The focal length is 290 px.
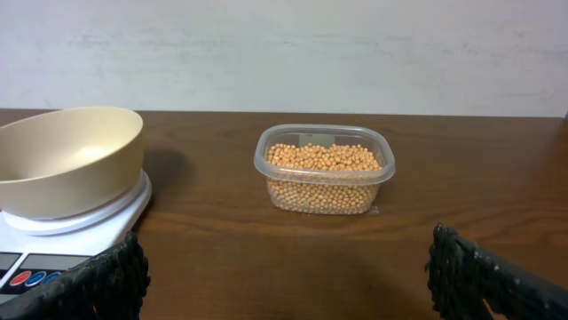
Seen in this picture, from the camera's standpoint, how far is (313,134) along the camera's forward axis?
0.390 meters

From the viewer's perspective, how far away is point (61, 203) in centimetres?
26.2

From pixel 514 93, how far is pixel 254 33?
0.554 meters

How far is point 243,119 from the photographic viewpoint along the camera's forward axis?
58.5cm

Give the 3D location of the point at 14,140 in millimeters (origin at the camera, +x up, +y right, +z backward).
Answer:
(20, -309, -331)

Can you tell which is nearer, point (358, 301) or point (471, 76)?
point (358, 301)

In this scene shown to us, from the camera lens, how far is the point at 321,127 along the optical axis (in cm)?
38.9

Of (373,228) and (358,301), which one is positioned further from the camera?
(373,228)

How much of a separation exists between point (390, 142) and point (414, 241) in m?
0.229

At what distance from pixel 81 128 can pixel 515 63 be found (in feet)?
2.527

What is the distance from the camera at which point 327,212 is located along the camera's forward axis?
34.2cm

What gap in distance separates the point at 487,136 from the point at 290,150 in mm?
382

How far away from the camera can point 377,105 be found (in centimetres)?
61.7

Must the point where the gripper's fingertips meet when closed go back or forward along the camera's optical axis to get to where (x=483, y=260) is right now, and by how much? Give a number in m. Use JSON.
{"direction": "back", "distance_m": 0.026}

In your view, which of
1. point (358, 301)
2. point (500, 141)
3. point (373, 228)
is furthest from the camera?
point (500, 141)

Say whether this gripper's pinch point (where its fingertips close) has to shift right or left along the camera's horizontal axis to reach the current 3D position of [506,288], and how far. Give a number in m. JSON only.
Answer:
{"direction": "right", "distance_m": 0.049}

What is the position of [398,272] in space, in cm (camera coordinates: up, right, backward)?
(-11.0, 11.3, -27.6)

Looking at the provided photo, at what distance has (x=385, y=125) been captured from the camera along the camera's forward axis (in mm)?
557

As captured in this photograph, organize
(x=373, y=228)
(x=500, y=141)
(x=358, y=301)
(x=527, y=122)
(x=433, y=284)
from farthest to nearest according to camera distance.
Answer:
(x=527, y=122) > (x=500, y=141) > (x=373, y=228) > (x=358, y=301) > (x=433, y=284)

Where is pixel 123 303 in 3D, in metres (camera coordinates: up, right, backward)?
(-0.043, -0.047, -0.086)

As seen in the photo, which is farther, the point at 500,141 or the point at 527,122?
the point at 527,122

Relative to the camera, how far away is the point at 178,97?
24.10 inches

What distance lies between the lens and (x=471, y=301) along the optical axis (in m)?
0.069

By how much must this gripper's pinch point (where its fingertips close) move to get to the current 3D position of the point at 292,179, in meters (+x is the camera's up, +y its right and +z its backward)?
(0.013, 0.012, -0.208)

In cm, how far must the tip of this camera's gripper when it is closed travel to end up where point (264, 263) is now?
20.8

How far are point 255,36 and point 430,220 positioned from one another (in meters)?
0.436

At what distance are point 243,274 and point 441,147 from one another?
1.272 ft
